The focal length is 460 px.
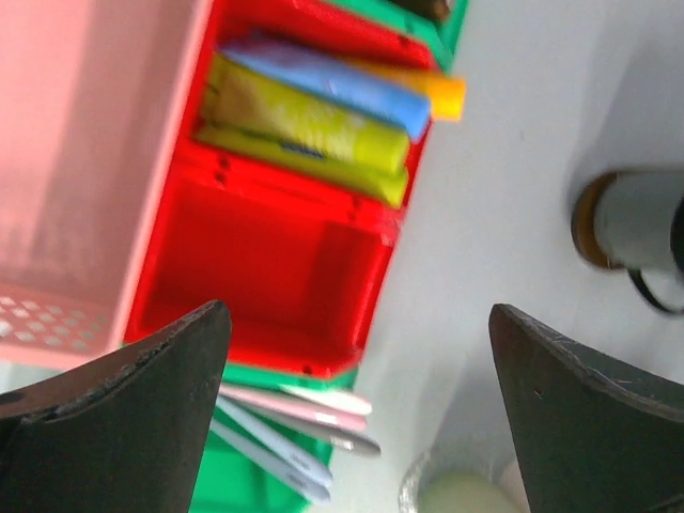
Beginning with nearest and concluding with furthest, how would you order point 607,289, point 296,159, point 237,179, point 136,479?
point 136,479 < point 237,179 < point 296,159 < point 607,289

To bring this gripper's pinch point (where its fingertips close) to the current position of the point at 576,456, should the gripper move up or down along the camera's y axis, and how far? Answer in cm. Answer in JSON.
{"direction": "down", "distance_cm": 2.0}

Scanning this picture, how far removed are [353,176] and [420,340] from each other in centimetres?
18.3

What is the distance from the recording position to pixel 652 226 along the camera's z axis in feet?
1.136

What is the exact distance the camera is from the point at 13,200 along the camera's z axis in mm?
331

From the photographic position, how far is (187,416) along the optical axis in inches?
4.52

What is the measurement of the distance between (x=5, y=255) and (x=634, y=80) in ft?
1.849

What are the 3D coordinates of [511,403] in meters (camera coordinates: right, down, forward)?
(0.048, 0.042, 0.127)

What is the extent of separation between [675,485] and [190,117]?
283 millimetres

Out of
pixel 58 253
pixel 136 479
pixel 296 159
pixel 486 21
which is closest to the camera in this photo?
pixel 136 479

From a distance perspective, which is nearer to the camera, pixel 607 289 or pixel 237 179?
pixel 237 179

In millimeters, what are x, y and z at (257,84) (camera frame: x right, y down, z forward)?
(-58, -117, 317)

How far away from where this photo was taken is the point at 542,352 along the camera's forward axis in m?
0.104

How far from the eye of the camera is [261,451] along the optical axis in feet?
1.188

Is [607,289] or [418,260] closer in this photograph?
[418,260]

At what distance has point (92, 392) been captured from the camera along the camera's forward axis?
0.081 m

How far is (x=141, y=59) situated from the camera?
33.6 centimetres

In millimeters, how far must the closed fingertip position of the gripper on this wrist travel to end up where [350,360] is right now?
212

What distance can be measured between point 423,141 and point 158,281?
0.232 metres

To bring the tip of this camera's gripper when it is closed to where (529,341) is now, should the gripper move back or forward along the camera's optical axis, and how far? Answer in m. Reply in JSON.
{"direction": "back", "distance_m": 0.037}

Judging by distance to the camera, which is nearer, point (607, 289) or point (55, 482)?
point (55, 482)

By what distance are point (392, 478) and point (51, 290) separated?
33.9 centimetres

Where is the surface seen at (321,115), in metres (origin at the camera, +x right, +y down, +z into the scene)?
(-0.013, -0.092, 0.302)

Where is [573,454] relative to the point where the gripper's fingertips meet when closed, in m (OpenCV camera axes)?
(0.040, 0.021, -0.060)

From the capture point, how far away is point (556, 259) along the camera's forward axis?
1.466 ft

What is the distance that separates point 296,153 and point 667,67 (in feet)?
1.306

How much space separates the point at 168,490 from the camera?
10.4 centimetres
